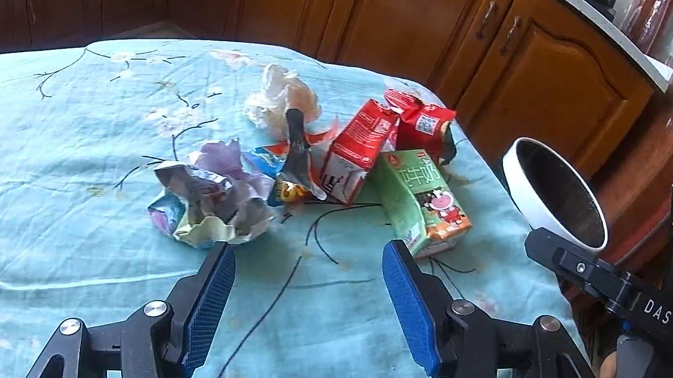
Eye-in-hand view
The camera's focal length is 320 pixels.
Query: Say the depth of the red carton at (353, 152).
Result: Around 222 millimeters.
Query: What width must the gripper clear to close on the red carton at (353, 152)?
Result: I'd estimate 32 millimeters.
